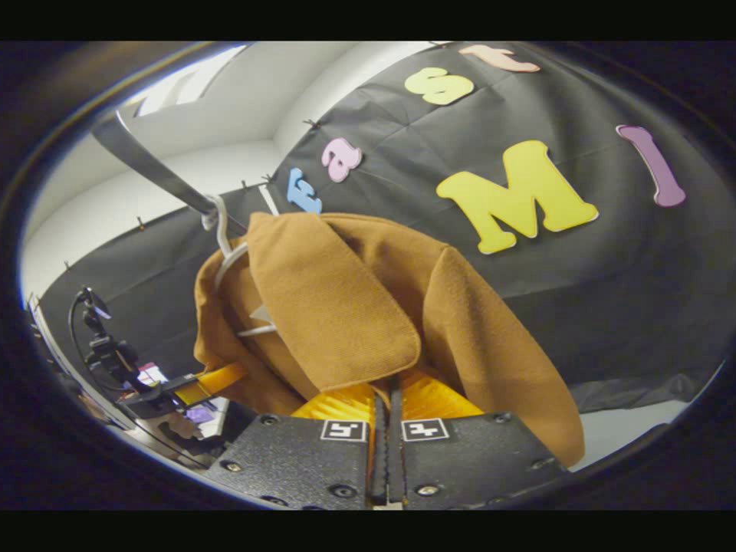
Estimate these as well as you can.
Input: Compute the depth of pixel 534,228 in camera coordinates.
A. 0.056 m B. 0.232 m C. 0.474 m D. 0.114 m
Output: C
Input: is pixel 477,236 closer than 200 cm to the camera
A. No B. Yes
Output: B
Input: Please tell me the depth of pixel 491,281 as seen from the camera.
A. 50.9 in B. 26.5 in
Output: B
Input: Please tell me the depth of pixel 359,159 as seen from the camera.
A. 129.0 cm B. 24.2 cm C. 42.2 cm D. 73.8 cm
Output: D
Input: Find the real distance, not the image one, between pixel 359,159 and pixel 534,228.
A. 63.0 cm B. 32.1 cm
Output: A
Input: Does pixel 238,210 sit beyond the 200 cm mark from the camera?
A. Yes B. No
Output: B
